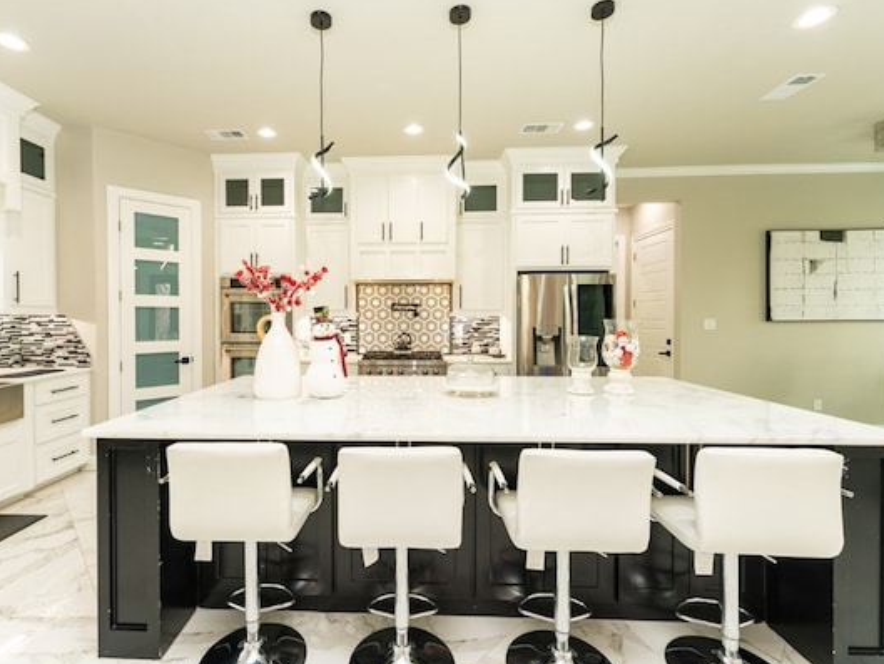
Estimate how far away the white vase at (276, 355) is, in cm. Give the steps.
Edges: (277, 311), (276, 400)
Actual span ≈ 40.7 cm
Span in the image = √((277 − 276)² + (400 − 311)²) = 89 px
Focal length ≈ 470 px
Distance from the camera = focal length × actual span ÷ span in the image = 470 × 40.7 ÷ 89 = 214.9 cm
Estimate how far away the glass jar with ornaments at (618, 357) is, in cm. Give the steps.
Edges: (623, 320), (618, 395)
Actual span ≈ 37.3 cm
Span in the image = √((623 − 618)² + (395 − 320)²) = 75 px
Distance from the camera = focal length × actual span ÷ span in the image = 470 × 37.3 ÷ 75 = 233.7 cm
